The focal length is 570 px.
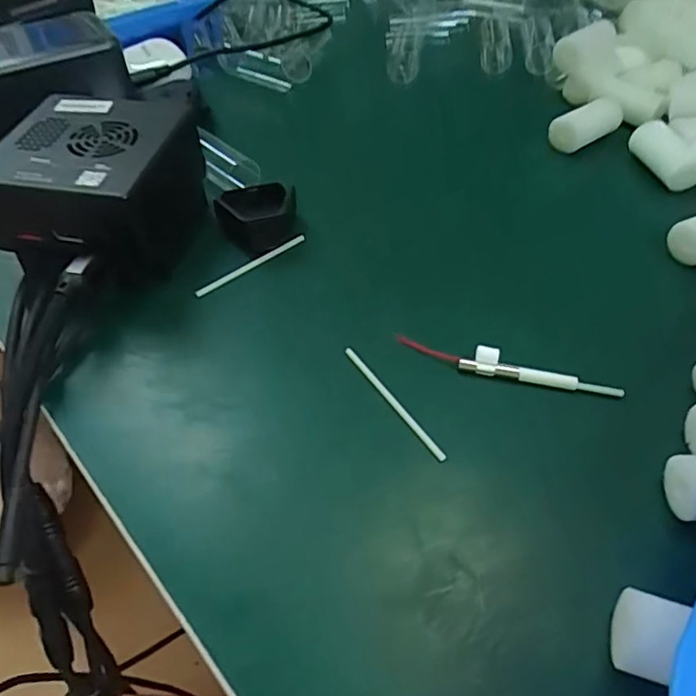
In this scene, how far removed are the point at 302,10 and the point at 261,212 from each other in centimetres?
28.0

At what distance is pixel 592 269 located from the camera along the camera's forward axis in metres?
0.31

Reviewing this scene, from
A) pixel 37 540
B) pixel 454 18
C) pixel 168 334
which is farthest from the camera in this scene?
pixel 454 18

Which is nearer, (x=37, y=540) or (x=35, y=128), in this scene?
(x=37, y=540)

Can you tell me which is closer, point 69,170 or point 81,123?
point 69,170

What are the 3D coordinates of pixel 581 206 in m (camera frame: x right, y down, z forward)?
(0.130, -0.079, 0.323)

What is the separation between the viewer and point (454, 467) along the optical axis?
245 mm

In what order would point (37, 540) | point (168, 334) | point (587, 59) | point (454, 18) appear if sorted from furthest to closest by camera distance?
point (454, 18) > point (587, 59) > point (168, 334) > point (37, 540)

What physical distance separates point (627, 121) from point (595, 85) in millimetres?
34

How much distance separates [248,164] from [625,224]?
20.4cm

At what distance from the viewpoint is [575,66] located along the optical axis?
0.35 meters

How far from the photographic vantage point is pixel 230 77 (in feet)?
1.33

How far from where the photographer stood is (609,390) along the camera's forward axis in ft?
0.71

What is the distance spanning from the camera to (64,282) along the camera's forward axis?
22.0 centimetres

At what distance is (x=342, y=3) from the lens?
459 millimetres

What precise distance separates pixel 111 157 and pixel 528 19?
335 mm

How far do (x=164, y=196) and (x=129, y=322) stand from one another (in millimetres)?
74

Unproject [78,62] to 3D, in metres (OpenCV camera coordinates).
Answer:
(-0.155, -0.164, 0.330)

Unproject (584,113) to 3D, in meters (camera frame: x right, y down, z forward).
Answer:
(0.135, -0.133, 0.330)

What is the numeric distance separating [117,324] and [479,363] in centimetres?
15.0

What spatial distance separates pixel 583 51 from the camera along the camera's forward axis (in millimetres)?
355

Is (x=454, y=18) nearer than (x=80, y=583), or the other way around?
(x=80, y=583)

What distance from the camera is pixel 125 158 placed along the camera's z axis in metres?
0.24
